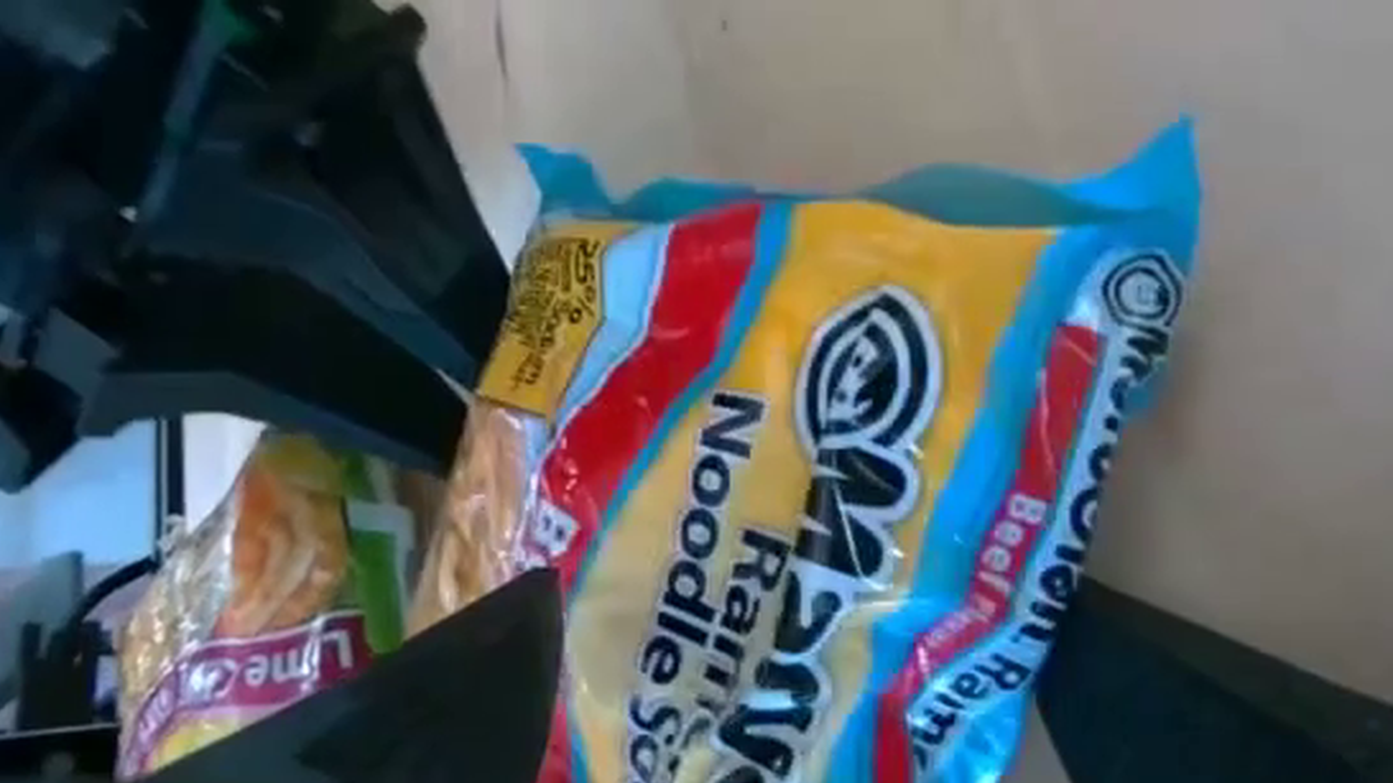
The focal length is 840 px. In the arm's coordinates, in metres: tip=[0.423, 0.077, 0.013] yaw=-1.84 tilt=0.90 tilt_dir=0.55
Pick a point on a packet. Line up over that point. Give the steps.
Packet: at (832, 513)
Going straight down, the gripper lands at: (810, 600)
Offset right in the picture ≈ 0.012 m
Offset up in the picture ≈ 0.010 m
Picture right, in the arm's axes = (cos(yaw), sin(yaw)) = (cos(-1.84), sin(-1.84)) = (-0.266, -0.964)
Picture up, in the arm's axes = (-sin(yaw), cos(yaw)) = (0.964, -0.266)
Move = offset right * picture right + offset up * picture up = 0.012 * (-0.266, -0.964) + 0.010 * (0.964, -0.266) = (0.006, -0.014) m
Target = tip + move = (0.423, 0.077) + (0.006, -0.014) = (0.429, 0.063) m
Length of the move = sqrt(0.006^2 + (-0.014)^2) = 0.015 m
Lined up to begin with (within 0.02 m)? 0.015 < 0.02, so yes
